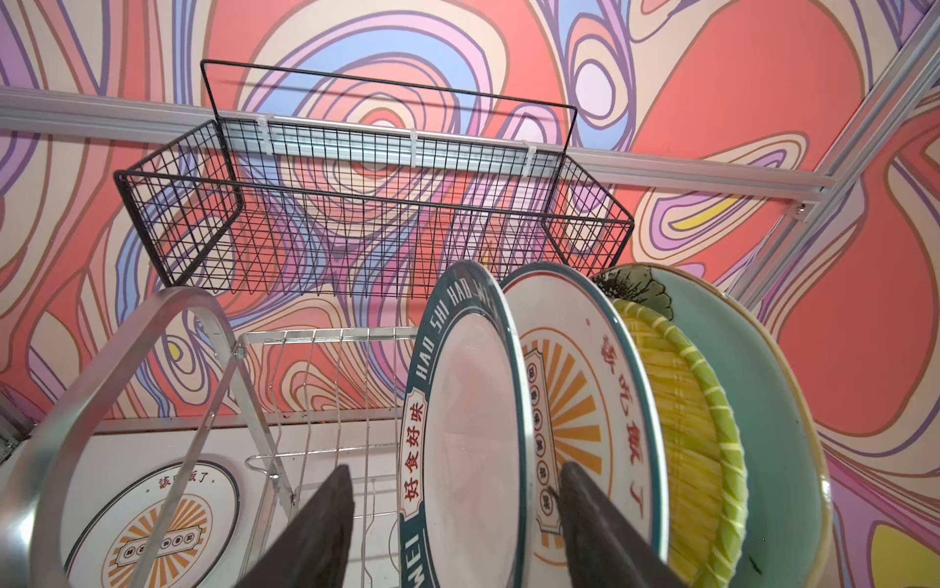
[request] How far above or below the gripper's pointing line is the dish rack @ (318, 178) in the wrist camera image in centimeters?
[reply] 2.3cm up.
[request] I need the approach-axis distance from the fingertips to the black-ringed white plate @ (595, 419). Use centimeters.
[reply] 5.7cm.
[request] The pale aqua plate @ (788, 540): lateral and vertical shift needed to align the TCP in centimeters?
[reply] 13.4cm right, 5.1cm down.
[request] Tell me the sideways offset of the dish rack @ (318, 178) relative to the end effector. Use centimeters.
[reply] 15.8cm left.
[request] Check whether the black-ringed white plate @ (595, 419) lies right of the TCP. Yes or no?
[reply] Yes.
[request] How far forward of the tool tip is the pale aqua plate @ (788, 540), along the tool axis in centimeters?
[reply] 1.1cm.
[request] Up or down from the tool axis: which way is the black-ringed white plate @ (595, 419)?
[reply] Down.
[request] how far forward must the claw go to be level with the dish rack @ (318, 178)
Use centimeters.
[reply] 36.1cm.
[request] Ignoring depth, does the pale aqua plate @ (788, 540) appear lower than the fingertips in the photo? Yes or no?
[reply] Yes.
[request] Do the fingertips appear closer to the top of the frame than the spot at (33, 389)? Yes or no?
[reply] No.
